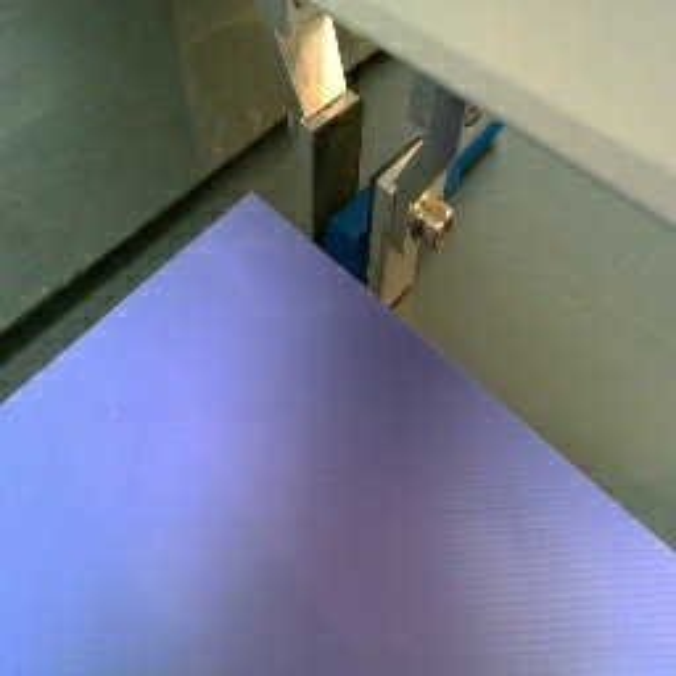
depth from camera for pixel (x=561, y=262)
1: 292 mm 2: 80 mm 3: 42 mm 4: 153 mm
4
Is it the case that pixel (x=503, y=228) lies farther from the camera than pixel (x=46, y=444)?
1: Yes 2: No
1
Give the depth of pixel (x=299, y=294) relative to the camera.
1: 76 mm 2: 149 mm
1
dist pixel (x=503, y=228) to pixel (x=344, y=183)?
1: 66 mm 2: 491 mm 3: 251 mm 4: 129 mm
1
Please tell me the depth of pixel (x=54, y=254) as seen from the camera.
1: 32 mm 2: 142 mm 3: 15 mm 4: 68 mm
2
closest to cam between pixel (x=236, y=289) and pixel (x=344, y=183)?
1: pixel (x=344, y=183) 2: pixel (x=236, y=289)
2
